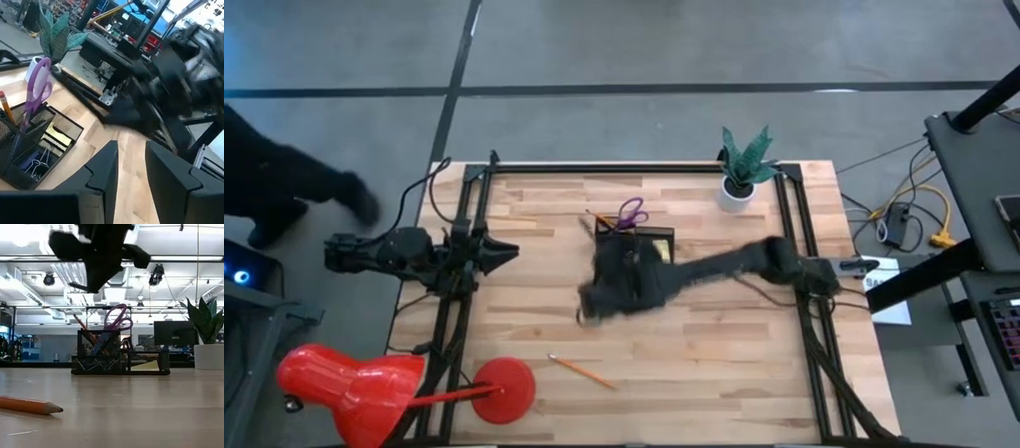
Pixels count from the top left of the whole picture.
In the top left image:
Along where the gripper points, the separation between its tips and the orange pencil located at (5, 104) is 17.6 cm.
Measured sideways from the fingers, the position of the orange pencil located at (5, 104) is 16.6 cm left.
